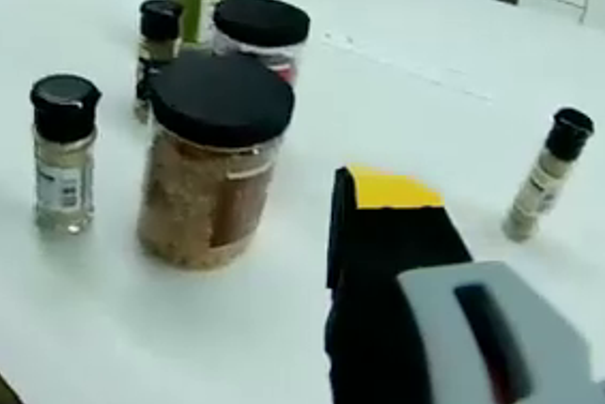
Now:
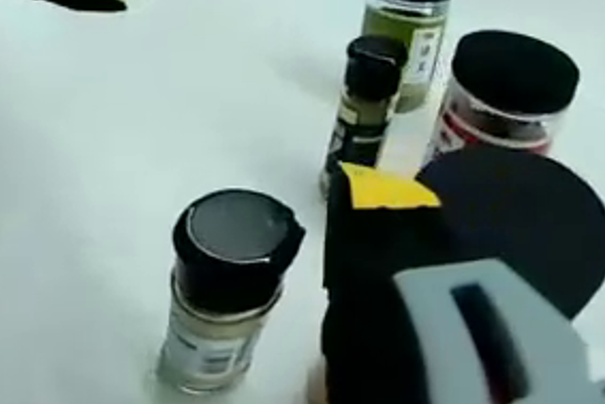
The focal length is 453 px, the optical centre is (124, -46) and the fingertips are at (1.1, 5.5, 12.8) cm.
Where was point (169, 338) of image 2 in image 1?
[38, 188]
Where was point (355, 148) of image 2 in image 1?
[153, 76]
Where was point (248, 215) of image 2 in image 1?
[71, 82]
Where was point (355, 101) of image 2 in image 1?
[149, 44]
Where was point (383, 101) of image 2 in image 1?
[169, 41]
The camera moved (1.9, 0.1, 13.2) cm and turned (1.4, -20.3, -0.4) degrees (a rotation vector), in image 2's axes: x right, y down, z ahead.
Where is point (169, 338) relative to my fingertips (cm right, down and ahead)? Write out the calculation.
In image 1: (38, 188)
Lens distortion: too large to triangulate
Depth ≈ 13.3 cm
Right of the camera ≈ 1.8 cm
Down from the camera ≈ 15.6 cm
From the fingertips = (right, down, depth) - fingertips = (1.8, 15.6, 13.3) - (1.1, 5.5, 12.8) = (0.7, 10.1, 0.5) cm
Between the fingers? no
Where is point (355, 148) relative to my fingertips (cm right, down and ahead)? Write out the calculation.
In image 1: (153, 76)
Lens distortion: too large to triangulate
Depth ≈ 23.9 cm
Right of the camera ≈ 14.6 cm
Down from the camera ≈ 12.2 cm
From the fingertips = (right, down, depth) - fingertips = (14.6, 12.2, 23.9) - (1.1, 5.5, 12.8) = (13.5, 6.7, 11.1) cm
Between the fingers? no
